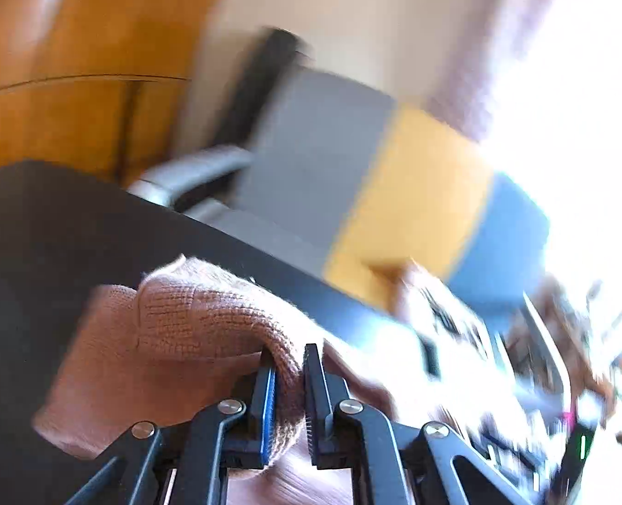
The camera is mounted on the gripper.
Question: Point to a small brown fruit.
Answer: Not in view.

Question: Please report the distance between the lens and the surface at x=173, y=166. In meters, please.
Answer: 0.579 meters.

